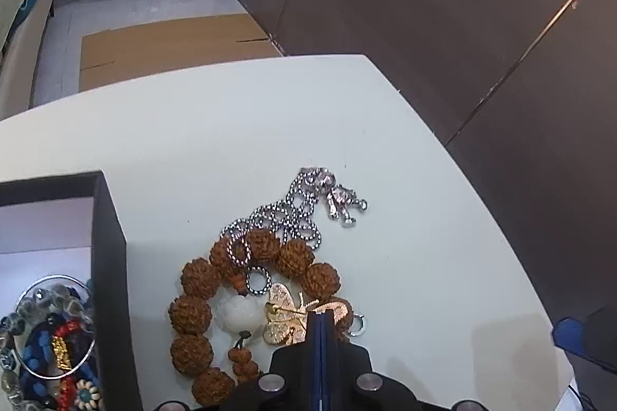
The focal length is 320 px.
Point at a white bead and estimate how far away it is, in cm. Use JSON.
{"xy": [240, 312], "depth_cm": 13.8}
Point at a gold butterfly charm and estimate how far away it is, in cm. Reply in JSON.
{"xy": [287, 320], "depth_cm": 14.9}
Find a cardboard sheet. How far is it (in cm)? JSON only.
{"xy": [114, 56], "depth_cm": 77.7}
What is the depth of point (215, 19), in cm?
102.0
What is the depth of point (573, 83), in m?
0.36
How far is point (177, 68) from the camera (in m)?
0.83
